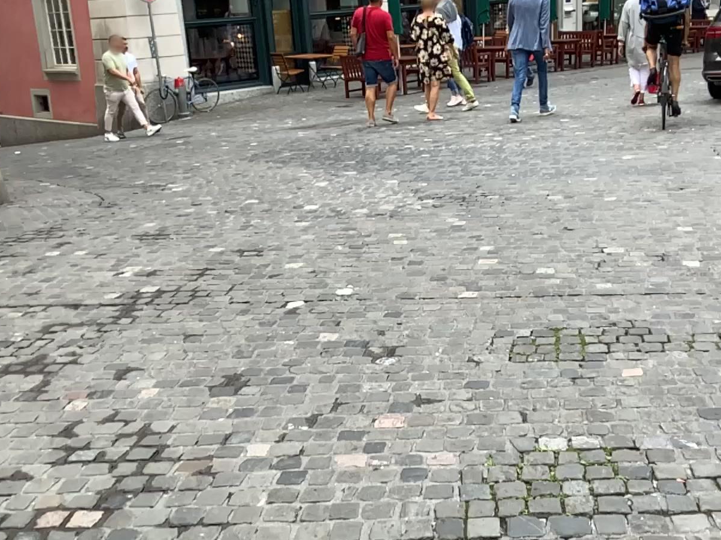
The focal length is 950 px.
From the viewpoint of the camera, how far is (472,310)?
14.7 ft

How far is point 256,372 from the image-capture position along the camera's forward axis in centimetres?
396

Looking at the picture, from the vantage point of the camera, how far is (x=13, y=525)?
2.94 m

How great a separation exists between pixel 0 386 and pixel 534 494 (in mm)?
2397

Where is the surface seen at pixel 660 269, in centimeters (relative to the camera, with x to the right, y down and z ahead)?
(155, 0, 487)

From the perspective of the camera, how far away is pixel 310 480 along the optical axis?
302 centimetres

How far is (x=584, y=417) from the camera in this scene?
10.7ft

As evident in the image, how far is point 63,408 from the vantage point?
12.4ft

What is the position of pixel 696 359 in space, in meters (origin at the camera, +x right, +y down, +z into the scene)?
(1.31, 0.35, 3.67)

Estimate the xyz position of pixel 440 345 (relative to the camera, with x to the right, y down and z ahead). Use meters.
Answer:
(0.34, 0.33, 4.06)

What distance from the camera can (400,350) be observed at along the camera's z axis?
13.3 feet

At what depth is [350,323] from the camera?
444 cm

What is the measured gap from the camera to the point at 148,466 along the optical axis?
3.23 m
